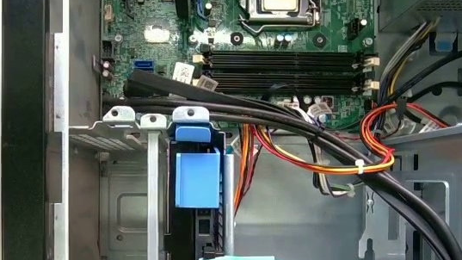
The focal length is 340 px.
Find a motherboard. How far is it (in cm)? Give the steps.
Location: (249, 30)
Edges: (102, 49), (373, 49)
Size in the image = 373 - 102 = 271 px
Actual size ≈ 24.3 cm
Depth = focal length · actual size / size in the image = 340 · 24.3 / 271 = 30.5 cm
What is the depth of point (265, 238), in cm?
31.9
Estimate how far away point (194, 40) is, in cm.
30.0
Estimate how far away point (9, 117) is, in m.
0.144
